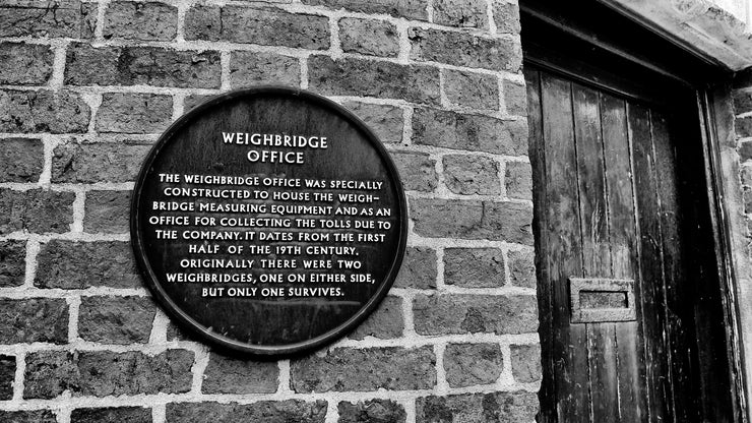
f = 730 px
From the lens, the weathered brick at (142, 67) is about 1.059 m away.
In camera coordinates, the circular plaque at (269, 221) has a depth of 1.061 m.
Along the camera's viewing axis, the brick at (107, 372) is 0.989 m out.
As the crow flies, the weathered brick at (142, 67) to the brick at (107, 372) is 0.435 m.
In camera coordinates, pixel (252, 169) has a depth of 1.070 m.
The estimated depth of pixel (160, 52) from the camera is 1.067 m.
